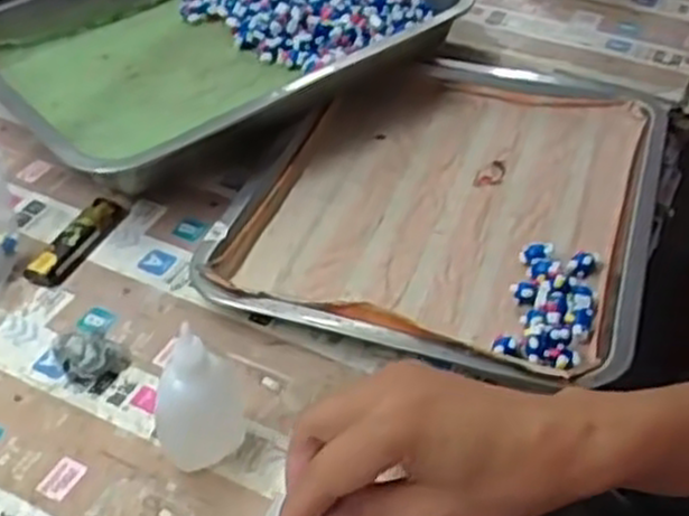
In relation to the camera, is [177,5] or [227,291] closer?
[227,291]

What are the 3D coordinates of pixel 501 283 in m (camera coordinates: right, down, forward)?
(0.096, 0.016, 0.534)

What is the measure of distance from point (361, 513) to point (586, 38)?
0.48 m

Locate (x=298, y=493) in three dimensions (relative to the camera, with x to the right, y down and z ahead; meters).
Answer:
(-0.019, 0.098, 0.360)

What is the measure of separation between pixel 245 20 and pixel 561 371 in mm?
390

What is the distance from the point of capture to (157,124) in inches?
25.16

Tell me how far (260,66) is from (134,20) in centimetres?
12.4

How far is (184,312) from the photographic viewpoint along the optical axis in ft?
1.72

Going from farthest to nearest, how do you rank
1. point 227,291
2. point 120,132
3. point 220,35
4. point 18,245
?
point 220,35 → point 120,132 → point 18,245 → point 227,291

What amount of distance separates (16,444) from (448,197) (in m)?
0.32

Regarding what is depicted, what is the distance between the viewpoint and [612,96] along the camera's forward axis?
646mm

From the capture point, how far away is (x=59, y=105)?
2.104ft

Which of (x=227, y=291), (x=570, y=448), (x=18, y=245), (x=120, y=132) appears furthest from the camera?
(x=120, y=132)

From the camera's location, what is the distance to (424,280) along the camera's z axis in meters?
0.54

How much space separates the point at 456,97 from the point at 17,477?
0.41 meters

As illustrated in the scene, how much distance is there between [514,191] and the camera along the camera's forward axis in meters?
0.60

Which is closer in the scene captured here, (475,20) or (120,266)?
(120,266)

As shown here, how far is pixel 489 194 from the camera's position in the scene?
59.8cm

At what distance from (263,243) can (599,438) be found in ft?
0.92

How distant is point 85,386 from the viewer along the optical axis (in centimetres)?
48.0

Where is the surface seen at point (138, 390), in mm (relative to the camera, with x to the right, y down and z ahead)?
(-113, 73, 480)

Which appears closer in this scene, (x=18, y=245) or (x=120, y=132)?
(x=18, y=245)

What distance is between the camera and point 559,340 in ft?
1.55
